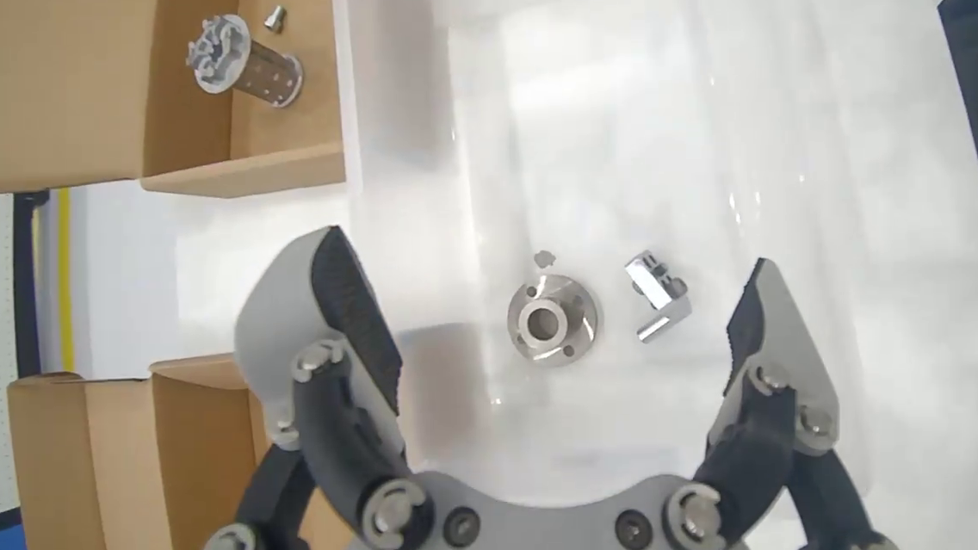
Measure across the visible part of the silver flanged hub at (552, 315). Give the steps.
Physical span ≈ 5.7 cm
Endpoints: (552, 275), (552, 366)
Span in the image = 366 - 275 = 91 px
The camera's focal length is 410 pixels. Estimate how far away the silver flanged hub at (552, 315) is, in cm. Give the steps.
Distance from the camera = focal length · physical span / span in the image = 410 · 5.7 / 91 = 25.7 cm
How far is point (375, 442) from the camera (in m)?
0.08
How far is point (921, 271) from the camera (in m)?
0.20
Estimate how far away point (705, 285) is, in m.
0.24
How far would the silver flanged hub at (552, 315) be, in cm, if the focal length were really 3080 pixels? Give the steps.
Distance from the camera = focal length · physical span / span in the image = 3080 · 5.7 / 91 = 192.9 cm
